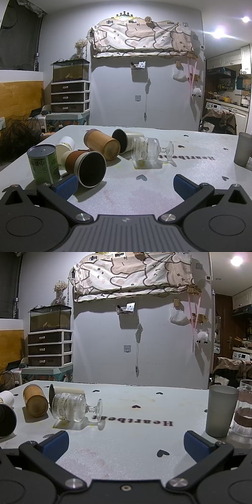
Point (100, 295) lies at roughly 1.27 m from the camera.
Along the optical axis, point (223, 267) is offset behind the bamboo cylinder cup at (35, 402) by 1.24 m.
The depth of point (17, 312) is 1.43 m.
